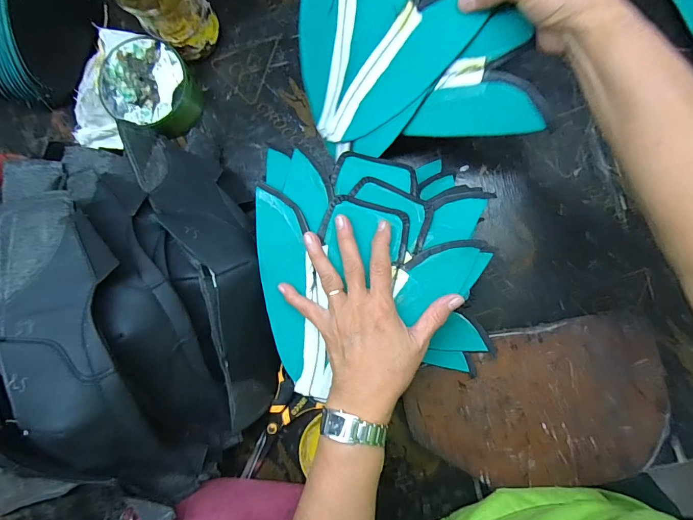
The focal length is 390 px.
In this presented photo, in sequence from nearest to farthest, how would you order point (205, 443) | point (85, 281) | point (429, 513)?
point (85, 281) < point (205, 443) < point (429, 513)

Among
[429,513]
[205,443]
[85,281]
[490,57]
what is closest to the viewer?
[85,281]

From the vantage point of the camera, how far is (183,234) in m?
0.358

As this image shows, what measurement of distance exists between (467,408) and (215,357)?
27.4 centimetres

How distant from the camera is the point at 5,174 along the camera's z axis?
15.42 inches

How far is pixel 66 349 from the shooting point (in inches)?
11.44

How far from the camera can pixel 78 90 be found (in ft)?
1.542

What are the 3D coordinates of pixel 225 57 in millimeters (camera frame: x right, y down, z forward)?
(-151, -252, 484)

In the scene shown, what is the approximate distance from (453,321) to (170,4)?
0.445m

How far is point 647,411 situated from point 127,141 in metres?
0.600

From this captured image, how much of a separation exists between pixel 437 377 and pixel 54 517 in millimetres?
524

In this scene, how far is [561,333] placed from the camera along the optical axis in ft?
1.380

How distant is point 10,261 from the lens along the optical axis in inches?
12.31

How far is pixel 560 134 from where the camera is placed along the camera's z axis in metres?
0.448

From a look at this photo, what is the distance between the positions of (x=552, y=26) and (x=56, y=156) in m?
0.487

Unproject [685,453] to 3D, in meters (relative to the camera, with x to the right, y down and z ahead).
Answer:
(0.368, 0.210, 0.420)

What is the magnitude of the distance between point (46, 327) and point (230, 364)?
0.495ft

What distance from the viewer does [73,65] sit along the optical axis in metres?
0.471

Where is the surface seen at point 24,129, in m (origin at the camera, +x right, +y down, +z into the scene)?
(-0.416, -0.168, 0.499)

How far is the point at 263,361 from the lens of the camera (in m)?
0.429

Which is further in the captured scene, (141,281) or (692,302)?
(141,281)

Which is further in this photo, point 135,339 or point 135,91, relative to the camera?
point 135,91

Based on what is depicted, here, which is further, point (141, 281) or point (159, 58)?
point (159, 58)
